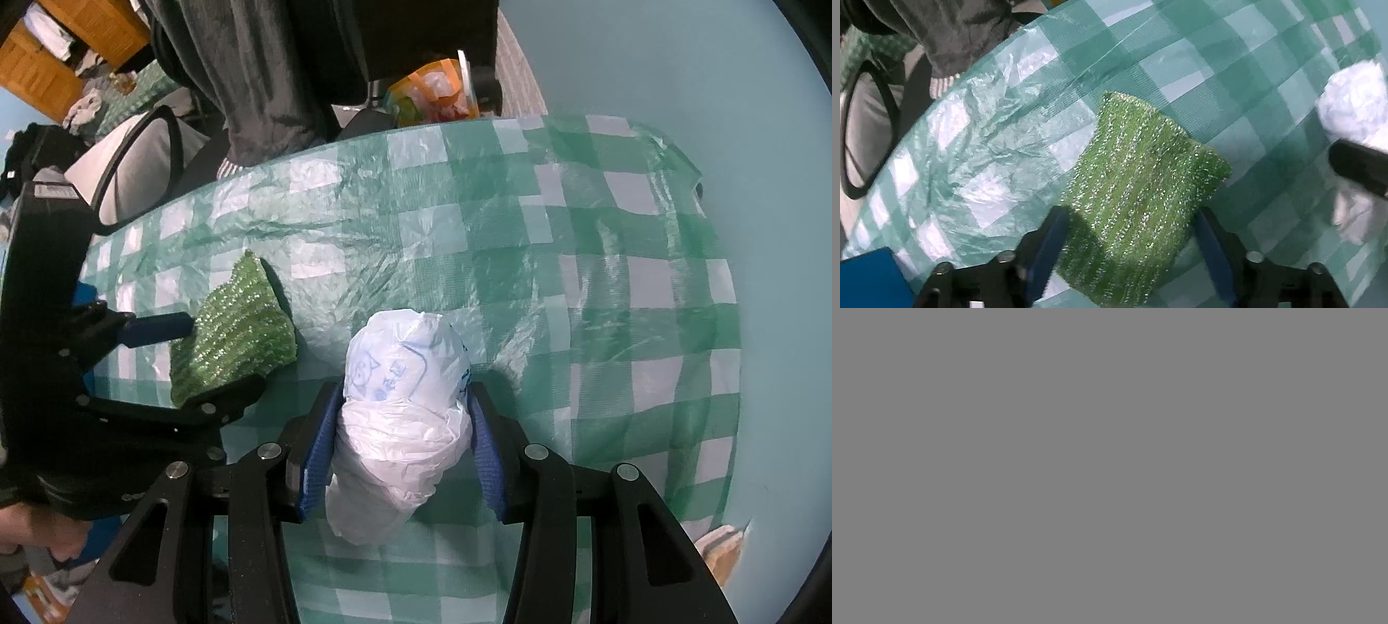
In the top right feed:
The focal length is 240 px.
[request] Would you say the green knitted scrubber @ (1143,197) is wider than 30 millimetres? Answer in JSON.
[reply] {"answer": true}
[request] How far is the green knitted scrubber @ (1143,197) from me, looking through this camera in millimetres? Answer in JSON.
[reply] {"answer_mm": 111}
